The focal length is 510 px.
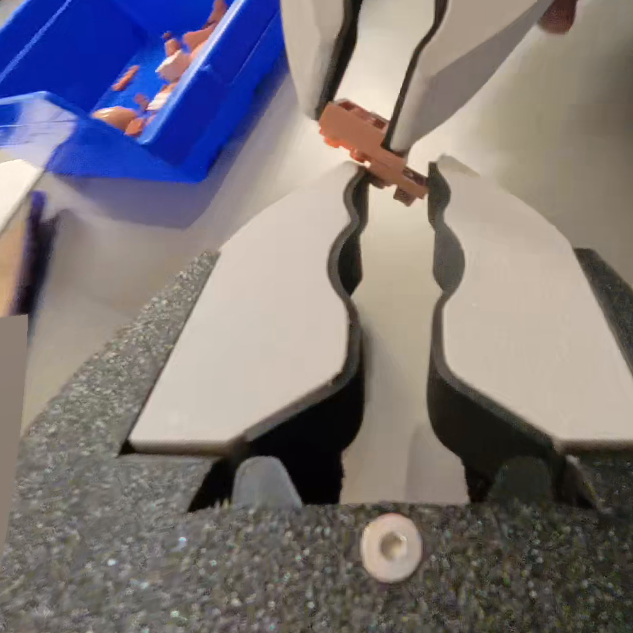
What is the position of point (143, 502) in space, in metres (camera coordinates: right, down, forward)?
(-0.018, 0.019, 0.067)

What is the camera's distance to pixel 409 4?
11.12 inches

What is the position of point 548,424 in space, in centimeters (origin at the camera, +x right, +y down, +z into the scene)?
(3.0, 1.3, 6.6)

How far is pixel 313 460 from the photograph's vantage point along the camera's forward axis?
0.081 meters

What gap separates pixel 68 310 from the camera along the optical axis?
37.1cm

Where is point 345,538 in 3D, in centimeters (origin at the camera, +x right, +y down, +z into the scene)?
(0.4, 2.1, 5.7)

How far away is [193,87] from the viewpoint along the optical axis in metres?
0.301

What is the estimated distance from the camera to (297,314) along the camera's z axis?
84 mm

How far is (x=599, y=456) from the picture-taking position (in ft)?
0.205

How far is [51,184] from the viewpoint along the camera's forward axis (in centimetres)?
50.3

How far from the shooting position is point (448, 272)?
0.319 ft

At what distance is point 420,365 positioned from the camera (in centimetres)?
19.0
